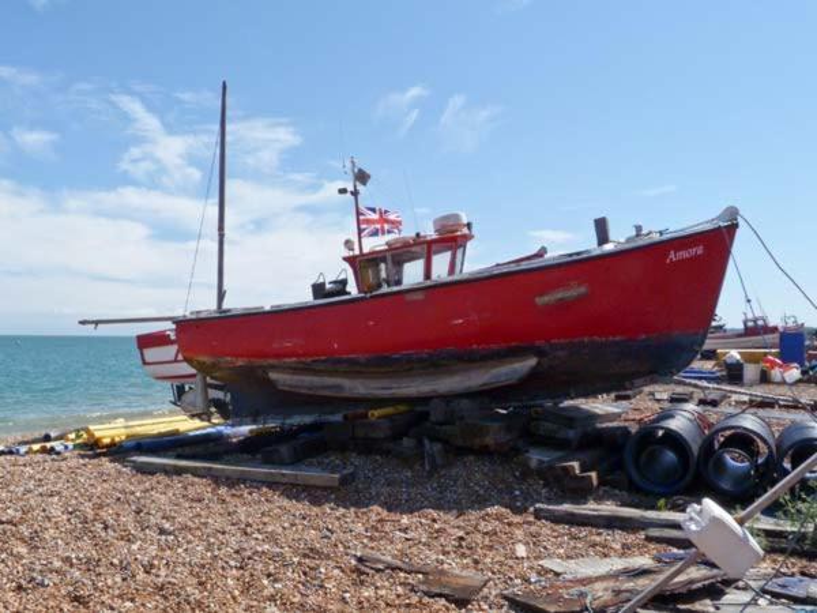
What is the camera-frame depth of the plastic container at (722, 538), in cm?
244.3
